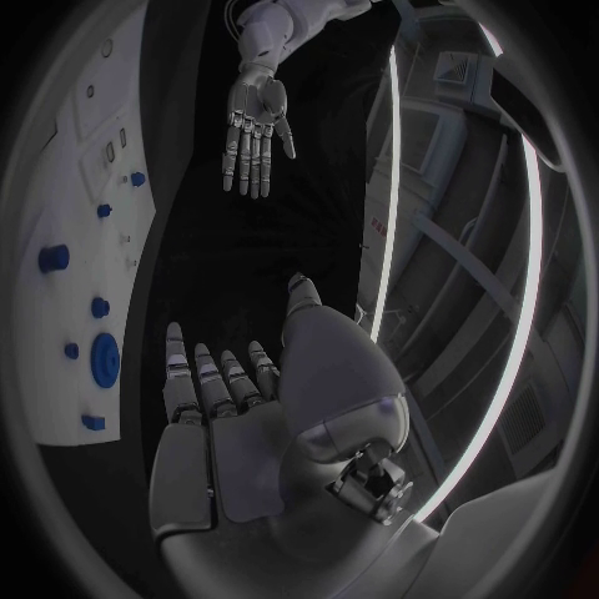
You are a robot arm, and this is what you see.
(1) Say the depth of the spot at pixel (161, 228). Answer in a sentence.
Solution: The camera sees the spot at pixel (161, 228) at a depth of 35.7cm.
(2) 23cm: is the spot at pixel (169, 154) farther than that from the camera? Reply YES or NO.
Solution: YES.
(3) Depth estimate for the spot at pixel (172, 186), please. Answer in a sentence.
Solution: From where the picture was taken, the spot at pixel (172, 186) is about 39.0cm away.
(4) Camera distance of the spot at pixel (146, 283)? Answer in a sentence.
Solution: The image puts the spot at pixel (146, 283) at a depth of 29.2cm.
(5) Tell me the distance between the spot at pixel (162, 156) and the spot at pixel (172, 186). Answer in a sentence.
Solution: In the real scene, the spot at pixel (162, 156) and the spot at pixel (172, 186) are separated by 11.4cm, point to point.
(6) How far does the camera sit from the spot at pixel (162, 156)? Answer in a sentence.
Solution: In camera coordinates, the spot at pixel (162, 156) has a depth of 28.4cm.
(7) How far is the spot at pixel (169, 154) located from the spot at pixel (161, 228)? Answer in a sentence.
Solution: The 3D distance between the spot at pixel (169, 154) and the spot at pixel (161, 228) comes to 17.1cm.
